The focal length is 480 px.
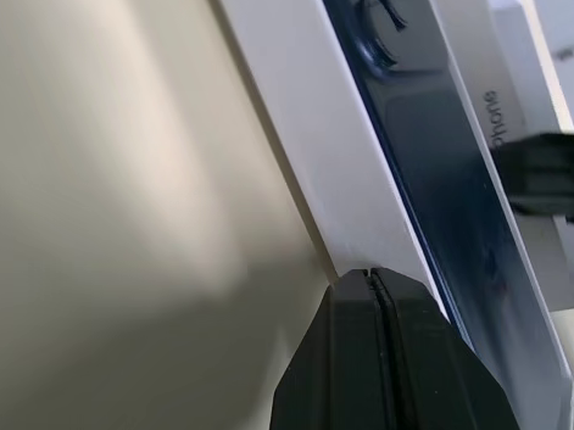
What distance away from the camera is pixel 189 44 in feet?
0.357

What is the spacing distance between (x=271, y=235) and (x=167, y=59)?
0.043m

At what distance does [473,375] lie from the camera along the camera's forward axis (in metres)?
0.061

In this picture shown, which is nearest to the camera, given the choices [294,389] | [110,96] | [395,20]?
[294,389]

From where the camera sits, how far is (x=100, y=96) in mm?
87

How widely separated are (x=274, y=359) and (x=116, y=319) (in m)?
0.035

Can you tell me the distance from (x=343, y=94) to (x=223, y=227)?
36mm

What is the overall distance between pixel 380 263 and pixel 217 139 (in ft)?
0.146

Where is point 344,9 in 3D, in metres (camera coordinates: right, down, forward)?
(0.012, -0.044, 0.103)

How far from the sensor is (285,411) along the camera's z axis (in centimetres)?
6.0

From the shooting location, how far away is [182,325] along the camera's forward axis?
0.084 m

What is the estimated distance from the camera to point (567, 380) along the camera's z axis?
16.4 cm

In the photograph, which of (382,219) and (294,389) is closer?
(294,389)

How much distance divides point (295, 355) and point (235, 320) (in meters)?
0.028

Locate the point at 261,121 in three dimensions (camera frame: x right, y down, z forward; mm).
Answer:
(-6, -23, 118)

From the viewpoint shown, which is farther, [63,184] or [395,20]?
[395,20]

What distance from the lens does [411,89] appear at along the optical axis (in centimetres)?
11.9

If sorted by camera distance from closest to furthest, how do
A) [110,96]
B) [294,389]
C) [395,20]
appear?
[294,389], [110,96], [395,20]

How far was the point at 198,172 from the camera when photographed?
99 mm

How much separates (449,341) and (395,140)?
51mm

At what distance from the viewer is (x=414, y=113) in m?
0.116

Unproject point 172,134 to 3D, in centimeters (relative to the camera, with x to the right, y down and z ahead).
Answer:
(-2.2, -1.6, 9.7)
